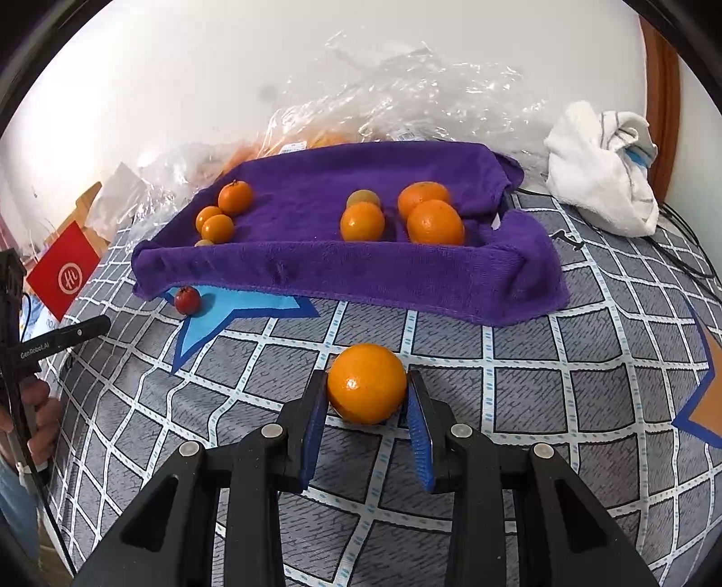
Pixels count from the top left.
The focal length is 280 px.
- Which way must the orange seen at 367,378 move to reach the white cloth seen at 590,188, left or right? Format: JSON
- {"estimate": "right"}
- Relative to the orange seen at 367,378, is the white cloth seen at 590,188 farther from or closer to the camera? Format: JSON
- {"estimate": "farther"}
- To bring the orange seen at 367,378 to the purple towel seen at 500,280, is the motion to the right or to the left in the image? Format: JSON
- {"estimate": "right"}
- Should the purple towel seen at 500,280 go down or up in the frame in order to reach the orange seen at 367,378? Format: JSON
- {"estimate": "down"}
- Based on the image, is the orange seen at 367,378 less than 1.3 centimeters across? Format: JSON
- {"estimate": false}
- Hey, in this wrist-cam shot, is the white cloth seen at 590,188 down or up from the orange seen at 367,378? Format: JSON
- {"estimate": "up"}
